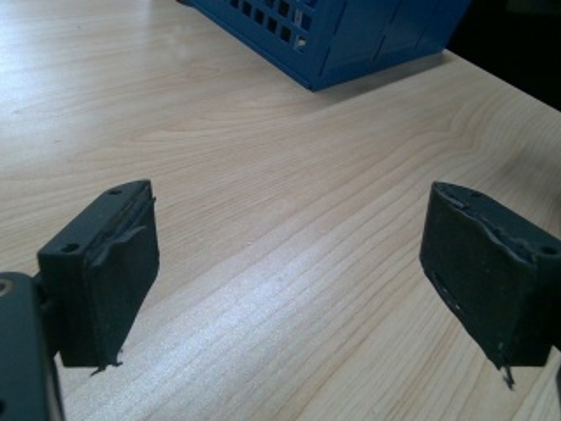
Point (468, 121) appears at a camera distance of 14.4 inches.
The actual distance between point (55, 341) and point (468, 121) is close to 15.1 inches.
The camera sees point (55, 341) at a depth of 2.8 inches.
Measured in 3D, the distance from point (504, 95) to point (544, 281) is 17.2 inches.
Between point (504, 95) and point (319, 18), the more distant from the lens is point (504, 95).
